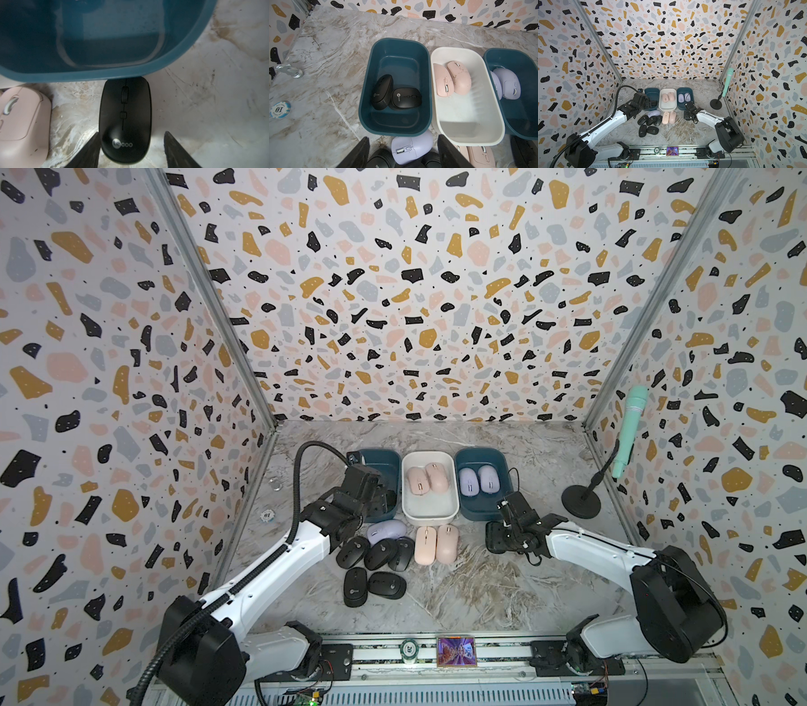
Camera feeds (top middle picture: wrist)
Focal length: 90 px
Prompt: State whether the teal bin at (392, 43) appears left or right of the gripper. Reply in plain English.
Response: Left, that's it.

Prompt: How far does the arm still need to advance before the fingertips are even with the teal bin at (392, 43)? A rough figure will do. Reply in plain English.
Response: Estimated 25 cm.

